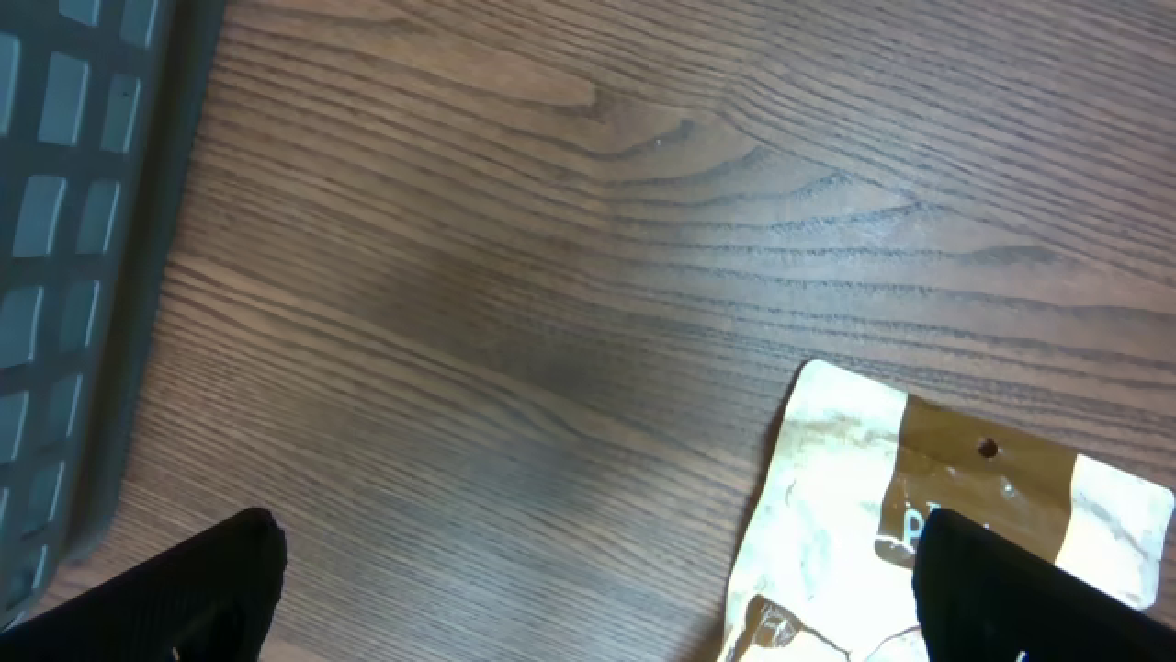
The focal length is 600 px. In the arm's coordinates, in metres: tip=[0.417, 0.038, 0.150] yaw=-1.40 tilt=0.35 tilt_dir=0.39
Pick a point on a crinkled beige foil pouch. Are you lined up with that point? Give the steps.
Crinkled beige foil pouch: at (884, 458)
Where the gripper would land: (619, 371)
Error right in the picture ≈ 0.110 m
Error up in the picture ≈ -0.034 m
Picture right, in the arm's axes = (cos(yaw), sin(yaw)) = (cos(-1.40), sin(-1.40)) = (0.170, -0.985)
Picture up, in the arm's axes = (-sin(yaw), cos(yaw)) = (0.985, 0.170)
Move = error right × picture right + error up × picture up = 0.110 × (0.170, -0.985) + (-0.034) × (0.985, 0.170) = (-0.015, -0.114) m
Goal = tip + move = (0.417, 0.038) + (-0.015, -0.114) = (0.402, -0.076) m
Length of the move = √((-0.015)² + (-0.114)²) = 0.115 m
Lined up (within 0.02 m)? 0.115 ≥ 0.02, so no
